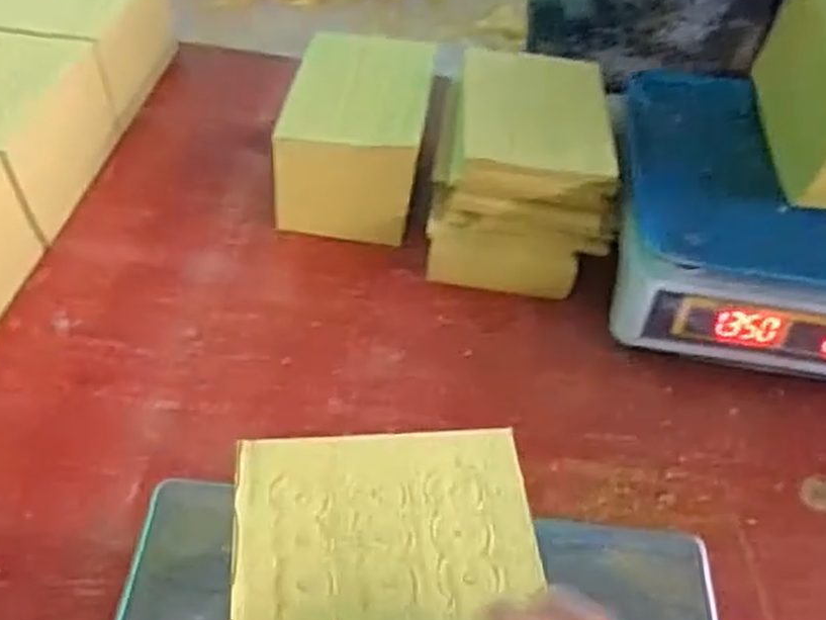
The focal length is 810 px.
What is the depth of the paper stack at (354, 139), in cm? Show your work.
Endpoints: (363, 36), (332, 239)
Physical size ≈ 18.2 cm
Size in the image = √((363 - 332)² + (239 - 36)²) = 205 px
Distance = focal length · physical size / size in the image = 810 · 18.2 / 205 = 71.9 cm
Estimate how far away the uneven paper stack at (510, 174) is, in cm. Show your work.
Endpoints: (525, 52), (526, 297)
Physical size ≈ 20.6 cm
Size in the image = √((526 - 525)² + (297 - 52)²) = 245 px
Distance = focal length · physical size / size in the image = 810 · 20.6 / 245 = 68.1 cm
